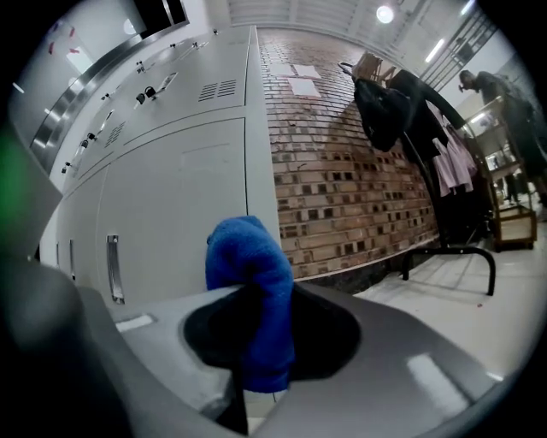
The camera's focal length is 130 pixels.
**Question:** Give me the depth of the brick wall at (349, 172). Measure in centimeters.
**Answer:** Around 63.7cm.

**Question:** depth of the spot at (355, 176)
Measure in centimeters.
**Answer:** Around 63.4cm.

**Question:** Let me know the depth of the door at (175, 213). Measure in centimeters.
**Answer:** Around 12.9cm.

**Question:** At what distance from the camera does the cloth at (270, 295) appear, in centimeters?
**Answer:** Around 8.7cm.

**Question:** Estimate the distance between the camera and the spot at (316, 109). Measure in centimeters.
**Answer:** Around 72.2cm.

